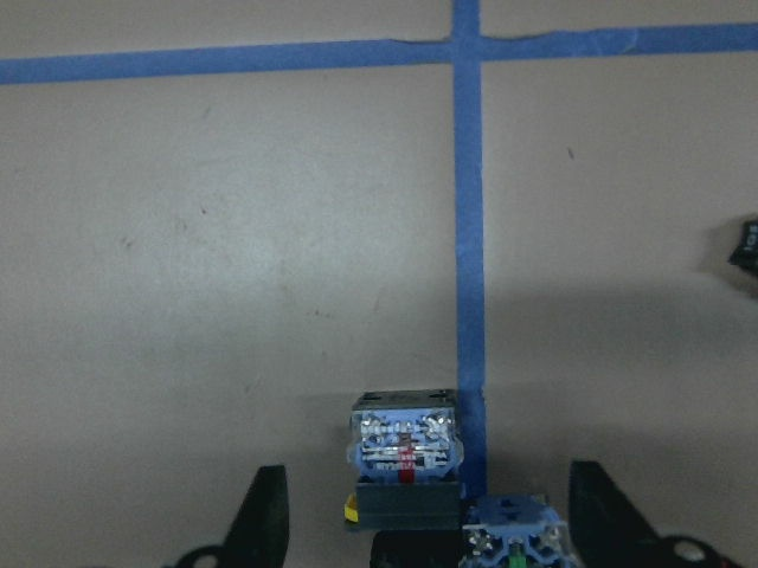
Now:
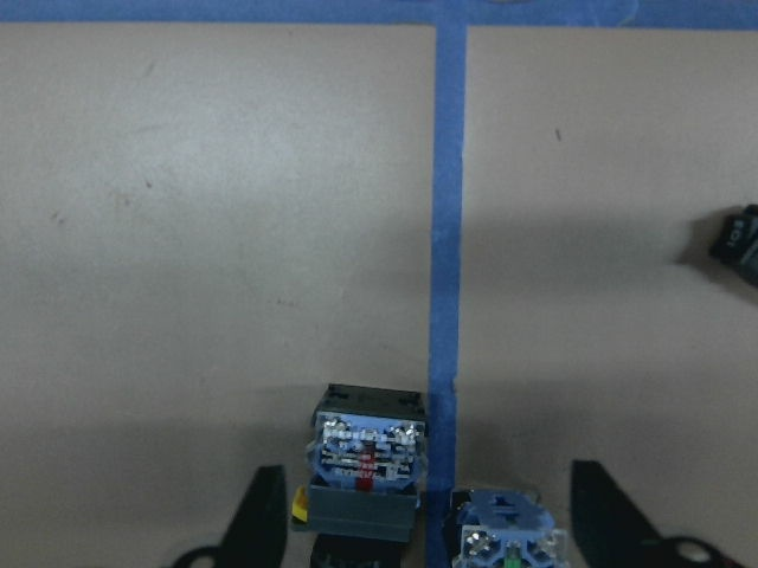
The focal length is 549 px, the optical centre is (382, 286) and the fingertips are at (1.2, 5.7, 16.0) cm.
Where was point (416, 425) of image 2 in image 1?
[446, 412]
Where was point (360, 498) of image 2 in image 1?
[404, 490]
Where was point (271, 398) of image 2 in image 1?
[311, 404]
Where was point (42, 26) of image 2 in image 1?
[118, 81]
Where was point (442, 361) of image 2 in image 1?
[470, 369]
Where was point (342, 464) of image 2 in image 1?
[382, 459]
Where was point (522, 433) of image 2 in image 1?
[550, 442]
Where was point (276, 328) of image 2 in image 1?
[314, 338]
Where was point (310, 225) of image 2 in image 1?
[345, 242]
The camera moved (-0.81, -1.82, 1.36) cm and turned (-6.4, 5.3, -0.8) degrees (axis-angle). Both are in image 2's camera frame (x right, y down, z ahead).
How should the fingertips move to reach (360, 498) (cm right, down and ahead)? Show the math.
Same point in image 1: (404, 490)
Lens distortion: small
With the camera's turn undone = (404, 490) rotated by (6.4, -5.3, 0.8) degrees = (351, 423)
Parallax in y = 423 - 498 = -75 px
Pixels from centre = 423 - 286 = 137 px
Depth = (focal length * move down - pixels from centre * move ahead) / parallax = (549 * (-1.82) - 137 * 1.36) / (-75) = (-999.18 - 186.32) / (-75) = -1185.5 / (-75) = 15.8 cm
Right of the camera = (x - centre x) * depth / focal length = (360 - 382) * 15.8 / 549 = -0.6 cm
Down from the camera = (y - centre y) * depth / focal length = (498 - 286) * 15.8 / 549 = 6.1 cm
From the fingertips = (right, down, depth) - fingertips = (-0.6, 6.1, 15.8) - (1.2, 5.7, 16.0) = (-1.8, 0.4, -0.2) cm
Between the fingers? yes
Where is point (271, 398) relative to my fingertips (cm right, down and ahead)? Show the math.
Same point in image 1: (311, 404)
Lens distortion: small
With the camera's turn undone = (311, 404) rotated by (6.4, -5.3, 0.8) degrees = (259, 341)
Parallax in y = 341 - 398 = -57 px
Pixels from centre = 341 - 286 = 55 px
Depth = (focal length * move down - pixels from centre * move ahead) / parallax = (549 * (-1.82) - 55 * 1.36) / (-57) = (-999.18 - 74.8) / (-57) = -1073.98 / (-57) = 18.8 cm
Right of the camera = (x - centre x) * depth / focal length = (271 - 382) * 18.8 / 549 = -3.8 cm
Down from the camera = (y - centre y) * depth / focal length = (398 - 286) * 18.8 / 549 = 3.8 cm
From the fingertips = (right, down, depth) - fingertips = (-3.8, 3.8, 18.8) - (1.2, 5.7, 16.0) = (-5.0, -1.9, 2.8) cm
Between the fingers? no
